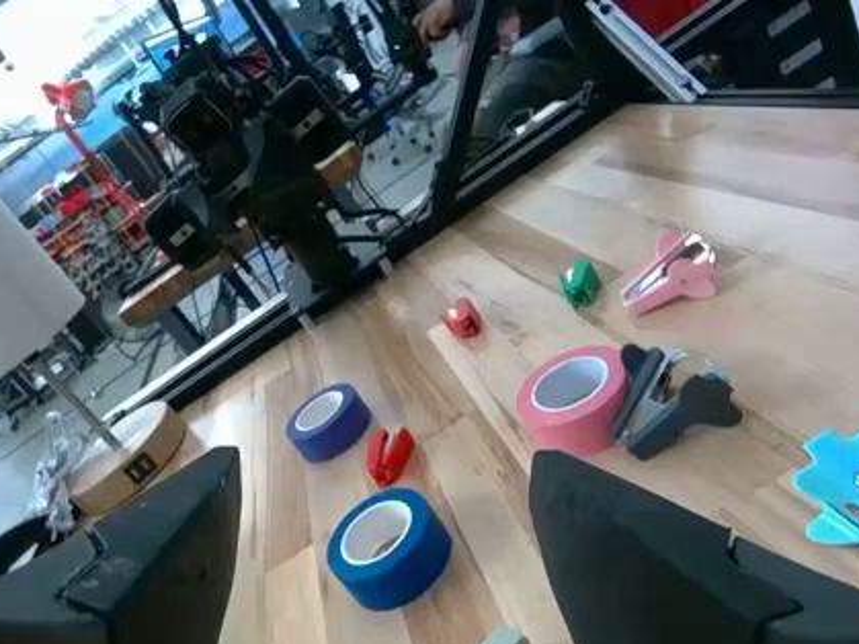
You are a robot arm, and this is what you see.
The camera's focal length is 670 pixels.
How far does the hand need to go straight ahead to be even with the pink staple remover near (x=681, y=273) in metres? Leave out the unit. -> 0.280
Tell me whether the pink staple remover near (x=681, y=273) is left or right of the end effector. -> right
